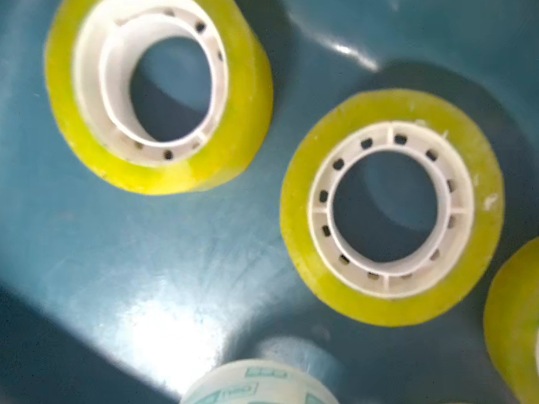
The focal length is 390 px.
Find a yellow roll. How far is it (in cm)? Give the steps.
Position in the image: (390, 294)
Edges: (293, 157), (491, 256)
Size in the image = √((491 - 293)² + (256 - 157)²) = 221 px
Physical size ≈ 4.8 cm
Depth = focal length · physical size / size in the image = 390 · 4.8 / 221 = 8.5 cm
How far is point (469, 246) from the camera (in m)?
0.09
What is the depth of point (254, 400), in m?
0.09
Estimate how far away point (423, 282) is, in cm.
8.8
